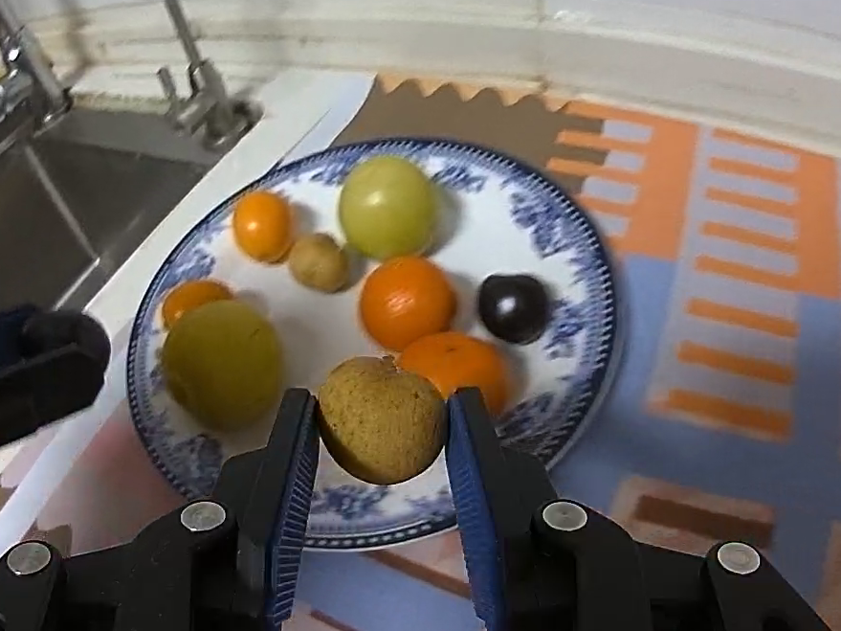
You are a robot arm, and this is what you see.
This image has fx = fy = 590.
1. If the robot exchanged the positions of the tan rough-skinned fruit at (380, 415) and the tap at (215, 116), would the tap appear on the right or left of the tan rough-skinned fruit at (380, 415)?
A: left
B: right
B
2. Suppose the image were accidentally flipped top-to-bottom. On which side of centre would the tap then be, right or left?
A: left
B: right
A
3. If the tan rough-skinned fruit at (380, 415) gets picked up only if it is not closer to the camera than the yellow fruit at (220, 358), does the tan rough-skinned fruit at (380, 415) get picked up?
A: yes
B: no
B
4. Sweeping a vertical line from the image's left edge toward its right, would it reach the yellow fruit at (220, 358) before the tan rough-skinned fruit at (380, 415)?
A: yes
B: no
A
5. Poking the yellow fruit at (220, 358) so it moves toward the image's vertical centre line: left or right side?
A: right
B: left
B
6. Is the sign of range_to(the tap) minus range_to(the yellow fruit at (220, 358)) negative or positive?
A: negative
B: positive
B
